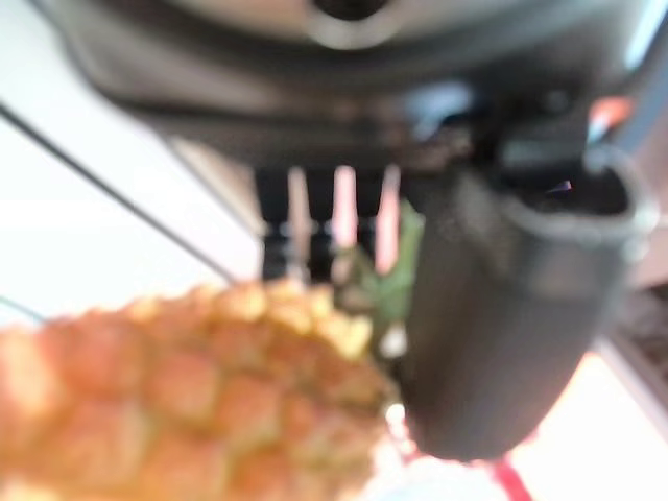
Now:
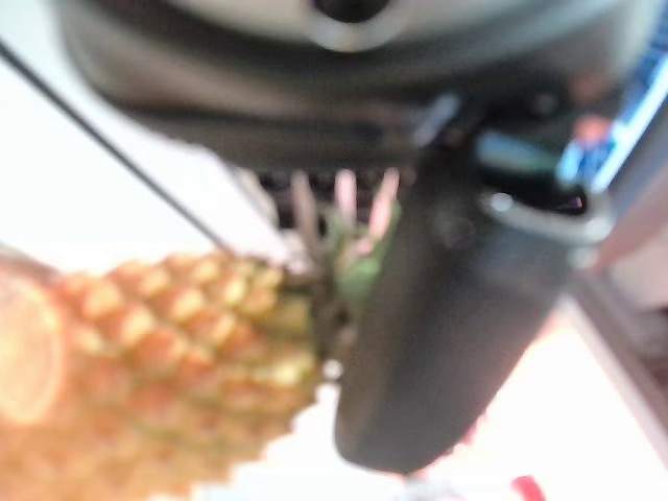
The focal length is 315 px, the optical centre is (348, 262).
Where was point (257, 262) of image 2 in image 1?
moved
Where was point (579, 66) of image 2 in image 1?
on the gripper
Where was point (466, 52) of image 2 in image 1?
on the gripper
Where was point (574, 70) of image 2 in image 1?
on the gripper
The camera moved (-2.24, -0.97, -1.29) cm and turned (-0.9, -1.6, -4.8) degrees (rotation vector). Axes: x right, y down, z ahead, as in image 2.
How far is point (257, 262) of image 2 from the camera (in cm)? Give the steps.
In image 1: it moved, so can't triangulate
Depth ~ 14.2 cm
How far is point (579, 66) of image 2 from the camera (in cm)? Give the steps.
In image 1: it moves with the camera, so can't triangulate
Depth ~ 4.6 cm
